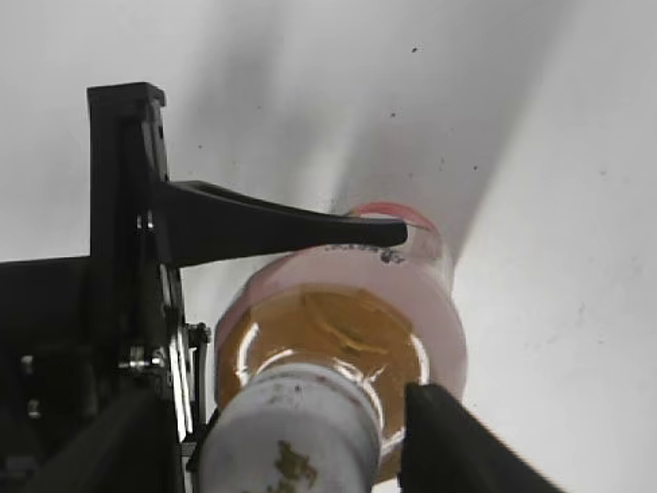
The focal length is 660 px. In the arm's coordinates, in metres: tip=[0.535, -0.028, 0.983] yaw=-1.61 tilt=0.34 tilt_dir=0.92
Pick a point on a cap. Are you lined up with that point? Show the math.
Cap: pixel (291, 450)
Going straight down, the gripper lands at: (280, 436)
Gap right in the image ≈ 0.007 m
Gap up in the image ≈ 0.008 m (measured in the arm's xy plane; from this camera angle, the point appears below the landing spot)
Image right, in the arm's axes = (cos(yaw), sin(yaw)) = (cos(-1.61), sin(-1.61)) = (-0.039, -0.999)
Image up, in the arm's axes = (-sin(yaw), cos(yaw)) = (0.999, -0.039)
Move = gap right × image right + gap up × image up = 0.007 × (-0.039, -0.999) + 0.008 × (0.999, -0.039) = (0.008, -0.007) m
New position = tip + move = (0.535, -0.028) + (0.008, -0.007) = (0.543, -0.035) m
Length of the move = √(0.008² + (-0.007)²) = 0.011 m
Lined up (within 0.02 m)? 0.011 < 0.02, so yes
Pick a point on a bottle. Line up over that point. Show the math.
Bottle: pixel (325, 338)
Going straight down, the gripper lands at: (280, 436)
Gap right in the image ≈ 0.004 m
Gap up in the image ≈ 0.015 m
Image right, in the arm's axes = (cos(yaw), sin(yaw)) = (cos(-1.61), sin(-1.61)) = (-0.039, -0.999)
Image up, in the arm's axes = (-sin(yaw), cos(yaw)) = (0.999, -0.039)
Move = gap right × image right + gap up × image up = 0.004 × (-0.039, -0.999) + 0.015 × (0.999, -0.039) = (0.015, -0.005) m
New position = tip + move = (0.535, -0.028) + (0.015, -0.005) = (0.550, -0.033) m
Length of the move = √(0.015² + (-0.005)²) = 0.016 m
Already lined up (within 0.02 m)? 0.016 < 0.02, so yes
